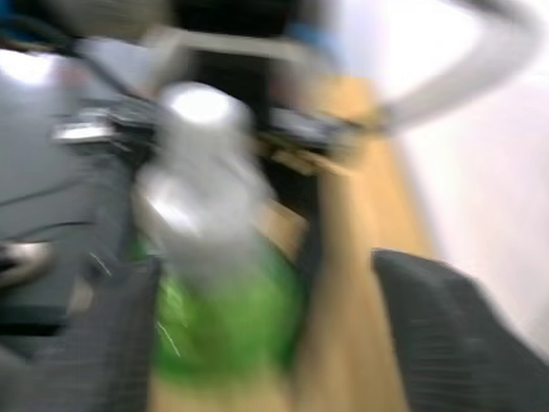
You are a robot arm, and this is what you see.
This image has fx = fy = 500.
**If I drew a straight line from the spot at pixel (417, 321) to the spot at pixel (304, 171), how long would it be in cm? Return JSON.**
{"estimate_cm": 8.9}

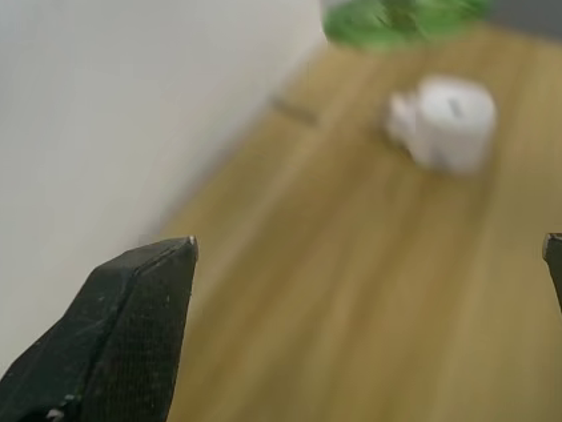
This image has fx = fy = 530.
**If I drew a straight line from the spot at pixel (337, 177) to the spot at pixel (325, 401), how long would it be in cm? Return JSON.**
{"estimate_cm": 17.1}

